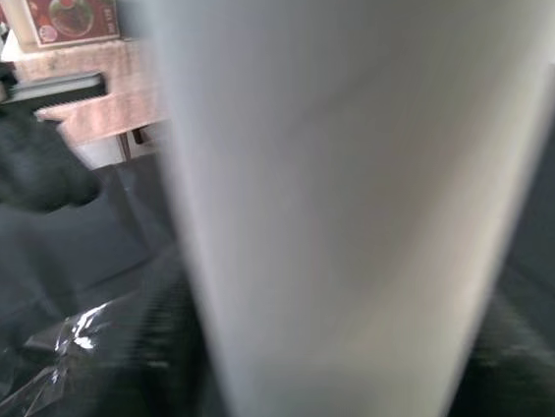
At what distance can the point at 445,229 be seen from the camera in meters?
0.06

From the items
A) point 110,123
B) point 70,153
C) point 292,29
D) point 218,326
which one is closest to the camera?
point 292,29

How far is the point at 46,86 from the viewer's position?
186 mm

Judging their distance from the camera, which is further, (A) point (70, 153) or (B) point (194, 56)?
(A) point (70, 153)

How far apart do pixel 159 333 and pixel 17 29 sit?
839mm

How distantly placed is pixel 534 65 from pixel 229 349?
5.9 centimetres

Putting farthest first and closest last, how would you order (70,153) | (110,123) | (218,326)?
(110,123), (70,153), (218,326)

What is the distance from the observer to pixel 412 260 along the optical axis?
0.194 feet

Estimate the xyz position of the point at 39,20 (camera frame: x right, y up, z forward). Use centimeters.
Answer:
(-42.7, 33.8, 68.8)

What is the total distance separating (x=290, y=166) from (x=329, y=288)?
2.0cm

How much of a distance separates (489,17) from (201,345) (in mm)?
62

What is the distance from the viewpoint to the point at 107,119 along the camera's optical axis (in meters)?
0.80

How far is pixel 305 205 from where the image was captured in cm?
5.6

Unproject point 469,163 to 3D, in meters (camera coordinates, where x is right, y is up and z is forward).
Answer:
(0.025, 0.006, 0.053)

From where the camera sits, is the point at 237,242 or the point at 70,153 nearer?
the point at 237,242

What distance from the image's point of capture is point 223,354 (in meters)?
0.07

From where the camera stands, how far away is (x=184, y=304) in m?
0.07

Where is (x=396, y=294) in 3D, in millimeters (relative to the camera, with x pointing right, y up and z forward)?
(18, -13, 61)

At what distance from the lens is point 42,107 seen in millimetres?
179

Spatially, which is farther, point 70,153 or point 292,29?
point 70,153

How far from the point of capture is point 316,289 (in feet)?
0.20

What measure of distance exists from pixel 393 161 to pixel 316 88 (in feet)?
0.05

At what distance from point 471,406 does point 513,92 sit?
47 mm
